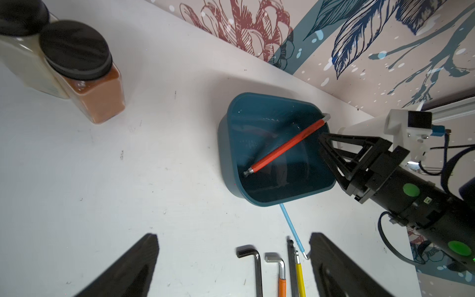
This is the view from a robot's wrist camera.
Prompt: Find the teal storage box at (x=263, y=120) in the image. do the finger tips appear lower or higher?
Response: The finger tips are lower in the image.

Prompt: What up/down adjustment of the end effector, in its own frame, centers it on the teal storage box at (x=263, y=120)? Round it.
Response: You'd move 3 cm down.

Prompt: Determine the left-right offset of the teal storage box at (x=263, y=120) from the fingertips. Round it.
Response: 6 cm to the right or so.

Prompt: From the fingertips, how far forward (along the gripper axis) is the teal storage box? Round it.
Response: 27 cm forward.

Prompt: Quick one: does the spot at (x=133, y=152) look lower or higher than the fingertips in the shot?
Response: The spot at (x=133, y=152) is higher in the shot.

